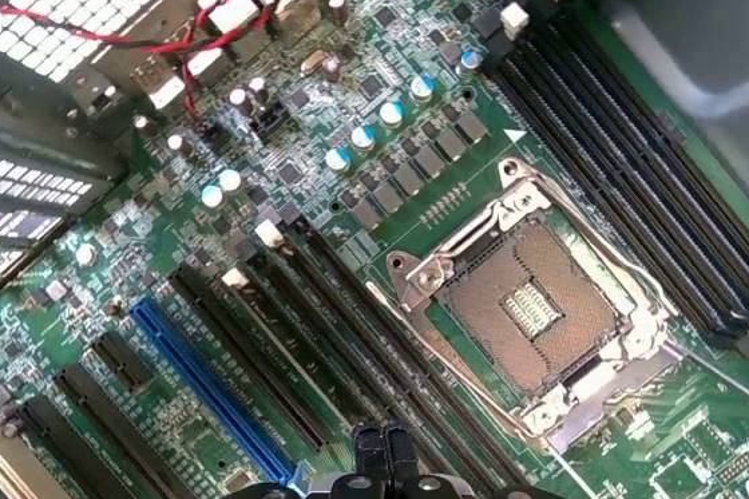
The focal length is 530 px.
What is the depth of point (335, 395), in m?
0.208
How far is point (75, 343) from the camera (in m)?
0.213
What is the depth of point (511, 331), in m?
0.204
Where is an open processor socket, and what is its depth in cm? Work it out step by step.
Pixel: (532, 301)
Endpoints: (458, 229), (619, 398)
Span in the image = √((619 - 458)² + (398 - 229)²) = 233 px
Actual span ≈ 8.8 cm
Depth = focal length · actual span / span in the image = 530 · 8.8 / 233 = 20.0 cm
